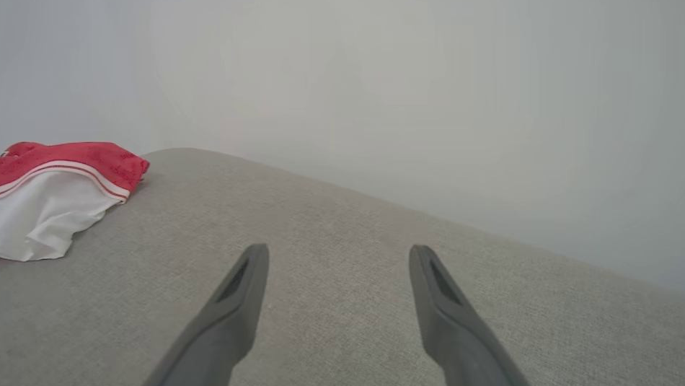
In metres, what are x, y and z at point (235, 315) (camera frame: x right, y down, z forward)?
(-0.024, 0.028, 0.080)

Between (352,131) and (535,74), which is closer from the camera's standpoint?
(535,74)

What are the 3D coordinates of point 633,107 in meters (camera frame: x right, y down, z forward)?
(0.294, -0.087, 0.359)

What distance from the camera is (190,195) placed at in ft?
1.39

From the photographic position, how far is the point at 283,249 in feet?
1.07

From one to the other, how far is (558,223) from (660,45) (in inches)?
8.53

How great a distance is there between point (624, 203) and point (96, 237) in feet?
1.88

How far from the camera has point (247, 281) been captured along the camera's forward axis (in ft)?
0.29

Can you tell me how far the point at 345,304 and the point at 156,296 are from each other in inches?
5.95

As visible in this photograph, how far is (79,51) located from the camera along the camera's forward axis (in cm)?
77.3

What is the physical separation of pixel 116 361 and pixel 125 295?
0.06 metres

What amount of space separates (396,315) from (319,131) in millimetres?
396

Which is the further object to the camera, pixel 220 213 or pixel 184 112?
pixel 184 112

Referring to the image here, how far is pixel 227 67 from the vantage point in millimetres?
648

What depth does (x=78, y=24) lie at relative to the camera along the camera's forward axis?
0.76m

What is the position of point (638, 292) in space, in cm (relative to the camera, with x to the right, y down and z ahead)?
(23.5, 7.9, 28.2)

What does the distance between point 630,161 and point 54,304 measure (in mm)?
566

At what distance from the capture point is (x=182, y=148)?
0.57 metres

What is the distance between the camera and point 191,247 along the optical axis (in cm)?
33.5

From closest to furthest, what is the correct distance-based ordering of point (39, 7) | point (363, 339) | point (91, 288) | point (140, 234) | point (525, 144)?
point (363, 339)
point (91, 288)
point (140, 234)
point (525, 144)
point (39, 7)

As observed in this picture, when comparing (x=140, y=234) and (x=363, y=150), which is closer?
(x=140, y=234)

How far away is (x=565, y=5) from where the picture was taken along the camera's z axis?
35.1 centimetres

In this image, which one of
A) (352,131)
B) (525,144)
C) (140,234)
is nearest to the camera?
(140,234)
